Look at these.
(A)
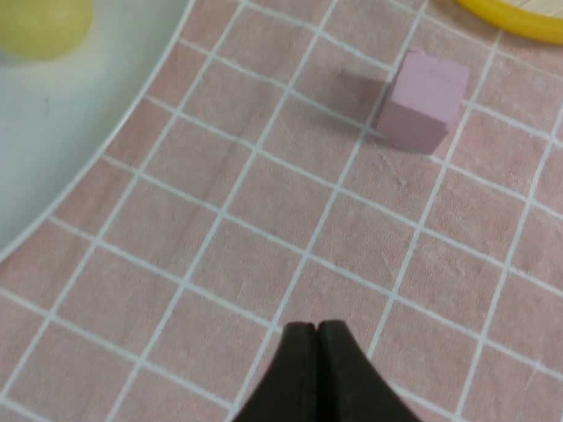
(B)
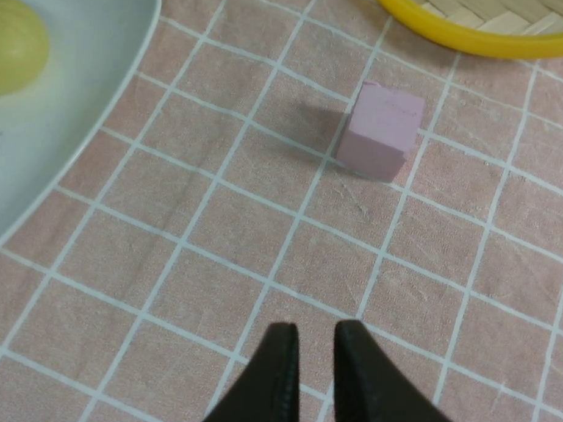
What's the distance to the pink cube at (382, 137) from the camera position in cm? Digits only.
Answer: 27.8
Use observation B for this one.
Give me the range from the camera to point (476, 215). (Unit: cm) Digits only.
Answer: 30.4
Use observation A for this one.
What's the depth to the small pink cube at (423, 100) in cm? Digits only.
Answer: 27.5
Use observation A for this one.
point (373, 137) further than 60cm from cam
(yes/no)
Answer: No
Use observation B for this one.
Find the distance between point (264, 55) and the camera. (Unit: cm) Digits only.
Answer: 33.0
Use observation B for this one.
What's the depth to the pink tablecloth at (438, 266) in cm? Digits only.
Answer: 29.0
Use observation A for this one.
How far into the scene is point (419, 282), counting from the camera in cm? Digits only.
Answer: 28.0
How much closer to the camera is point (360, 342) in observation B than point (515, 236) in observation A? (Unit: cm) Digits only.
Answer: 18.9
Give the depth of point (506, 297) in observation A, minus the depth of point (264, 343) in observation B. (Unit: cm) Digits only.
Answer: 17.7
